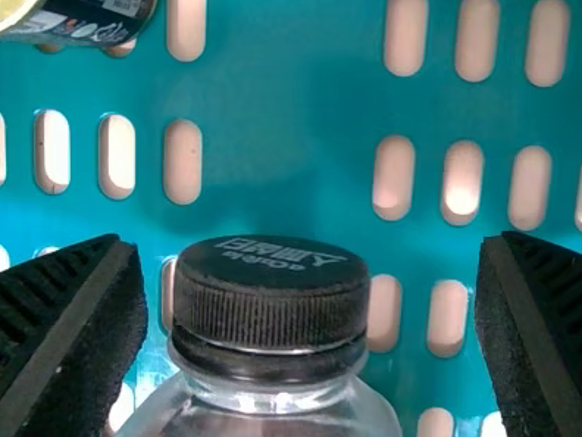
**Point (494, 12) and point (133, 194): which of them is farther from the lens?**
point (133, 194)

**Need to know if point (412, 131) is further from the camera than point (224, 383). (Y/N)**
Y

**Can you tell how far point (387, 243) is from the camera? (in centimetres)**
15.3 cm

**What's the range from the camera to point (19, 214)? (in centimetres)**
16.4 cm

